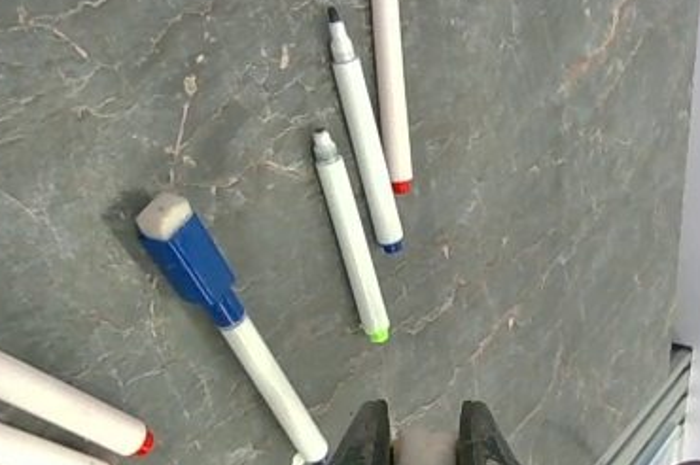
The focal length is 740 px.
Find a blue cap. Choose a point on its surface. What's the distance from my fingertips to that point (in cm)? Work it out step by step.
Where the fingertips would meet: at (425, 414), depth ≈ 14.9 cm
Blue cap: at (192, 261), depth ≈ 19.2 cm
Ahead = object depth − fingertip depth = 19.2 − 14.9 = 4.3 cm
Right of the fingertips ≈ -6.2 cm
Down from the fingertips ≈ -3.4 cm
Total distance = √(ahead² + right² + down²) = √(4.3² + (-6.2)² + (-3.4)²) = 8.3 cm
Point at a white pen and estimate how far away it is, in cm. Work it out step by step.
Position in the image: (347, 72)
Edges: (332, 7), (393, 251)
Size in the image = √((393 − 332)² + (251 − 7)²) = 252 px
Physical size ≈ 8.5 cm
Distance = focal length × physical size / size in the image = 740 × 8.5 / 252 = 25.0 cm
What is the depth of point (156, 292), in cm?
19.8
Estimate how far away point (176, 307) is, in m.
0.204
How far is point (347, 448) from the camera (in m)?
0.114
